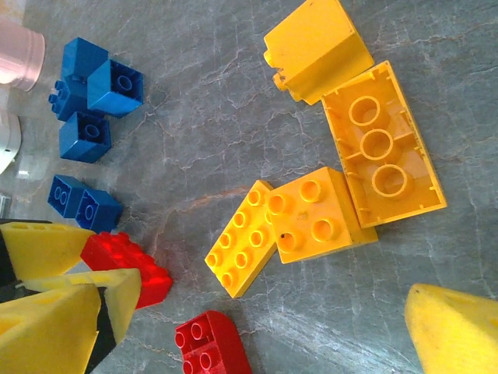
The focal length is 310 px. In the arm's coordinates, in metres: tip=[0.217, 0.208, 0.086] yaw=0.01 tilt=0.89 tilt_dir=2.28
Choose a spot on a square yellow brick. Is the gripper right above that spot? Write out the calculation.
Square yellow brick: at (313, 218)
Going straight down, the gripper lands at: (343, 276)
Gap right in the picture ≈ 0.005 m, ignoring height (the point only appears left of the landing spot because of the viewpoint)
Gap up in the picture ≈ 0.027 m
Picture right, in the arm's axes = (cos(yaw), sin(yaw)) = (cos(0.01), sin(0.01)) = (1.000, 0.010)
Picture up, in the arm's axes = (-sin(yaw), cos(yaw)) = (-0.010, 1.000)
Move = gap right · picture right + gap up · picture up = 0.005 · (1.000, 0.010) + 0.027 · (-0.010, 1.000) = (0.005, 0.027) m
Goal = tip + move = (0.217, 0.208) + (0.005, 0.027) = (0.222, 0.235) m
Distance to move = √(0.005² + 0.027²) = 0.027 m
Lined up (within 0.02 m)? 0.027 ≥ 0.02, so no
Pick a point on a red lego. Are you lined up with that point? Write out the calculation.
Red lego: at (208, 342)
Going straight down, the gripper lands at: (343, 276)
Gap right in the picture ≈ -0.076 m
Gap up in the picture ≈ -0.040 m
Picture right, in the arm's axes = (cos(yaw), sin(yaw)) = (cos(0.01), sin(0.01)) = (1.000, 0.010)
Picture up, in the arm's axes = (-sin(yaw), cos(yaw)) = (-0.010, 1.000)
Move = gap right · picture right + gap up · picture up = -0.076 · (1.000, 0.010) + (-0.040) · (-0.010, 1.000) = (-0.076, -0.041) m
Goal = tip + move = (0.217, 0.208) + (-0.076, -0.041) = (0.141, 0.167) m
Distance to move = √((-0.076)² + (-0.041)²) = 0.086 m
Lined up (within 0.02 m)? 0.086 ≥ 0.02, so no
